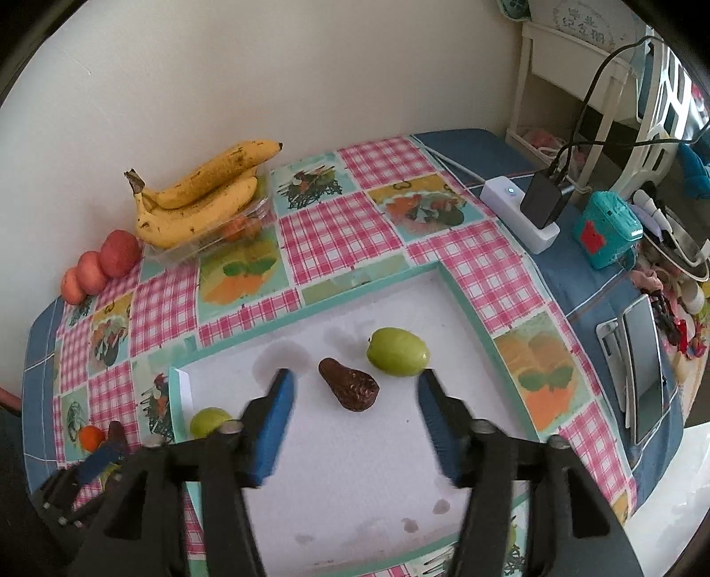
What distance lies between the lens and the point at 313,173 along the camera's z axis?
1.261ft

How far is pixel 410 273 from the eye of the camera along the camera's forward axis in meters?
0.251

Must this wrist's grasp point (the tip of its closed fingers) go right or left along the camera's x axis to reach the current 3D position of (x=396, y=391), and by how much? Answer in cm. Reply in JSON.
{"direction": "right", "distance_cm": 3.6}

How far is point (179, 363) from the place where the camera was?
0.232 metres

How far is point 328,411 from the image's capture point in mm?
223

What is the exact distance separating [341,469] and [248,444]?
0.163 meters

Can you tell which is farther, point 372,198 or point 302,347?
point 372,198

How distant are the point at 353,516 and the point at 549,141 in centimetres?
66.1

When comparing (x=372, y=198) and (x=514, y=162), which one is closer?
(x=372, y=198)

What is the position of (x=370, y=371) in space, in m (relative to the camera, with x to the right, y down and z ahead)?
(0.015, 0.059, 0.236)

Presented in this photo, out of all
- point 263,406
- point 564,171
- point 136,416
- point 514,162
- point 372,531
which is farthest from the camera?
point 514,162

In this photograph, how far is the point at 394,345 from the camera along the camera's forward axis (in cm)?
20.9

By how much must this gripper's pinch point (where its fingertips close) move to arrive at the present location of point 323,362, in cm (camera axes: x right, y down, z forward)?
(-2.6, 1.2, 9.7)

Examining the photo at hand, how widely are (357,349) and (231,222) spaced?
198mm

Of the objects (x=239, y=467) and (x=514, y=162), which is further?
(x=514, y=162)

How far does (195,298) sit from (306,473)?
0.763ft

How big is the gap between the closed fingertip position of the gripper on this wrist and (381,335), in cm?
9.0

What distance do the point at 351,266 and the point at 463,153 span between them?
307 mm

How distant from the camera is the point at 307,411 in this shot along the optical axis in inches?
8.83

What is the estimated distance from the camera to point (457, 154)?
0.384 metres

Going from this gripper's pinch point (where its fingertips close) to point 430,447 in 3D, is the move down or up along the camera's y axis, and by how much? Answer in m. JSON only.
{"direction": "down", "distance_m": 0.083}

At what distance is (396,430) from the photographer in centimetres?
21.0

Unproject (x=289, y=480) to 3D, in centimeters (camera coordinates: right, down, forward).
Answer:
(-5.5, 15.2, 19.6)

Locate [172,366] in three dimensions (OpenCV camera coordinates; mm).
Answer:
(-184, 63, 227)

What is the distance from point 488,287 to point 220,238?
30.8 cm

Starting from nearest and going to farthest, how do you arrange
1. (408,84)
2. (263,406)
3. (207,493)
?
(207,493) → (263,406) → (408,84)

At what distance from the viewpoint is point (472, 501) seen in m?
0.046
